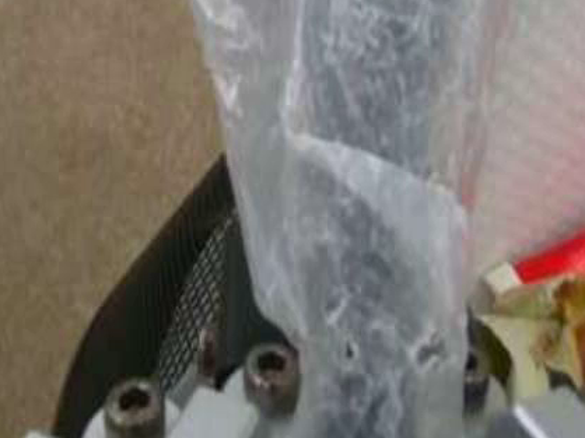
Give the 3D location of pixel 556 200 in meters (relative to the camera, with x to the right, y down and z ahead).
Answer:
(0.055, -0.003, 0.145)

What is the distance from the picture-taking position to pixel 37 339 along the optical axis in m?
0.403

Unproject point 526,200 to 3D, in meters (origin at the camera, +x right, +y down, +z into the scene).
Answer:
(0.048, -0.003, 0.142)

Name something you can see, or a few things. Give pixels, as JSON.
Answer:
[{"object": "crinkly clear plastic bag", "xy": [344, 121]}]

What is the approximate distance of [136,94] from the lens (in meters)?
0.514

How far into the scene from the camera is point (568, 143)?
0.139 m

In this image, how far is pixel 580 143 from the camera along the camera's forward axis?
0.141 meters

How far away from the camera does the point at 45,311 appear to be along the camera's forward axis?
1.352 feet

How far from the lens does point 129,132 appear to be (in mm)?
497

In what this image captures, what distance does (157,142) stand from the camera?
0.501 meters

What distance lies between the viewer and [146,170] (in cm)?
48.6
